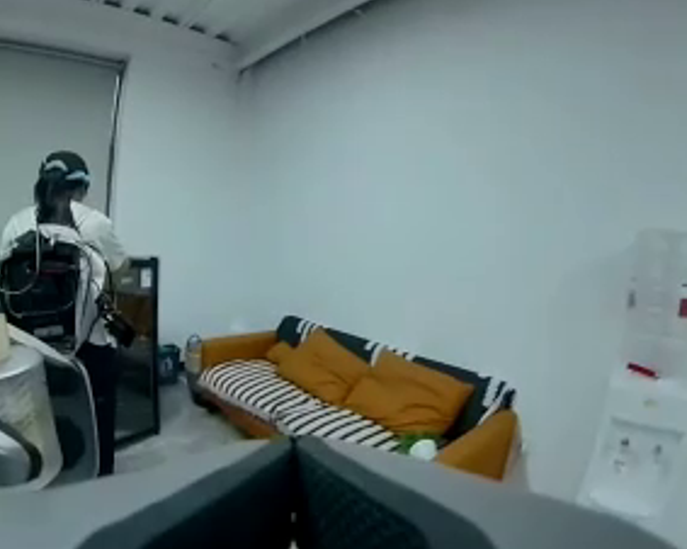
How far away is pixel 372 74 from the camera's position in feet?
6.990

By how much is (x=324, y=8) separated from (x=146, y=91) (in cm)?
156.0

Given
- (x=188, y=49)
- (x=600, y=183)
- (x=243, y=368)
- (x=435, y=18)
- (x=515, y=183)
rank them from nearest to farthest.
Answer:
(x=600, y=183) → (x=515, y=183) → (x=435, y=18) → (x=243, y=368) → (x=188, y=49)

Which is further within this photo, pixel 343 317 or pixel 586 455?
pixel 343 317

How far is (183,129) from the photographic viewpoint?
2.770 meters

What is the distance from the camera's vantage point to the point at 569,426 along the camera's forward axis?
1.436 m

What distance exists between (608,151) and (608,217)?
265 mm

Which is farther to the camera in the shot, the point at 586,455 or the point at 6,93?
the point at 6,93

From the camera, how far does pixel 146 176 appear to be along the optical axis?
103.09 inches

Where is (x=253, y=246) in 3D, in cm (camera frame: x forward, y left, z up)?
(302.8, 75.7, 23.5)

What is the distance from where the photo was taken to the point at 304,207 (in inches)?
102.16

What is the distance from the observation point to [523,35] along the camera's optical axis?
149.6 cm

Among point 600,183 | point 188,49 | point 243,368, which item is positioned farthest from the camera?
point 188,49

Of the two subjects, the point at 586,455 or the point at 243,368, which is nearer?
the point at 586,455

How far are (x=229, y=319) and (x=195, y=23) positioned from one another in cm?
264.1

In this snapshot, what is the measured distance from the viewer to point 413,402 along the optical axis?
168.1 centimetres

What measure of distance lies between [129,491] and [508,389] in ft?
5.923

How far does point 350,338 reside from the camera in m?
2.237

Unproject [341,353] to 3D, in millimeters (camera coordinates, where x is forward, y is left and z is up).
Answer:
(2139, 10, -464)

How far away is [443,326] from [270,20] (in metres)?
2.616

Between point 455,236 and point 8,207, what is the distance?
3.096m

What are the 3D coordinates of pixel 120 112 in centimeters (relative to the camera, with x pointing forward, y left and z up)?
(242.9, 175.0, 128.8)

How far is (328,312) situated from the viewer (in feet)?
8.021
